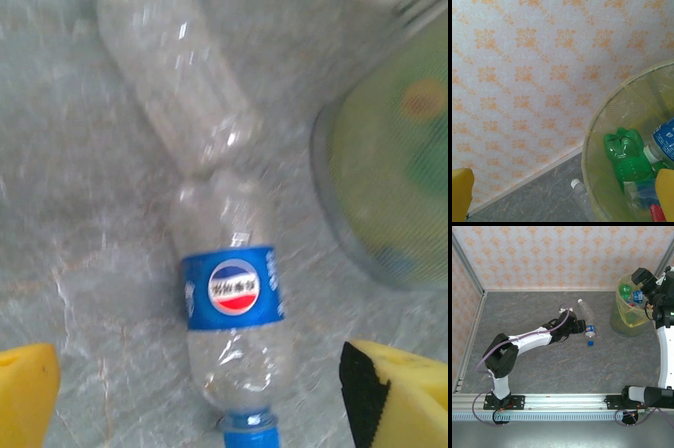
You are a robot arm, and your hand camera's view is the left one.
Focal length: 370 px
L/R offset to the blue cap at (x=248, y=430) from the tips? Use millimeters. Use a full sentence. The arm's lateral step to align the jaws with the blue cap at (x=248, y=430) is 28 mm to the right.
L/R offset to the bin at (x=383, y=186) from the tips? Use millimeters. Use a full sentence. The arm's lateral step to align the jaws with the bin at (x=383, y=186) is 139 mm to the right.
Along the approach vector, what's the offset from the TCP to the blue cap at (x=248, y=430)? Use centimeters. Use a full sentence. Along the gripper's pointing direction, the blue cap at (x=248, y=430) lies ahead of the fingertips by 6 cm.
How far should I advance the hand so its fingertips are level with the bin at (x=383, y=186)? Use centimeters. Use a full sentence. The along-axis distance from the fingertips to the bin at (x=383, y=186) works out to 19 cm.
